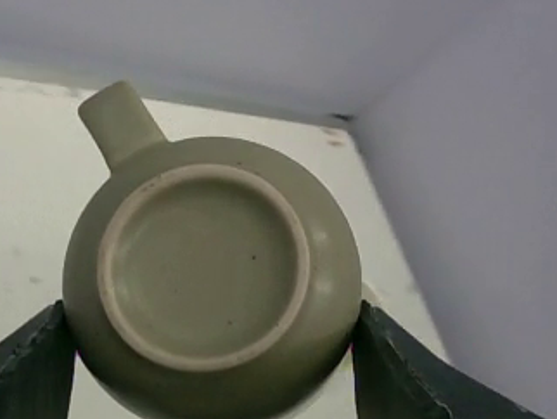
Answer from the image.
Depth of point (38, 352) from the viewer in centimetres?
11.8 centimeters, roughly.
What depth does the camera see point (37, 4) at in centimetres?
Somewhere near 61.1 centimeters.
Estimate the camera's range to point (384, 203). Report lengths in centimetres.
Depth: 99.4 centimeters.
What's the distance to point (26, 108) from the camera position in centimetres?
I'd say 62.5 centimeters.
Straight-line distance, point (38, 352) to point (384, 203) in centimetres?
About 89.9 centimeters, straight-line.
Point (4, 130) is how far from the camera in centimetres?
The depth is 59.5 centimeters.
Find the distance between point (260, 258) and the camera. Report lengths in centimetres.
Point (260, 258) sits about 13.1 centimeters away.
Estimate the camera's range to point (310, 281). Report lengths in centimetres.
I'd estimate 13.3 centimeters.
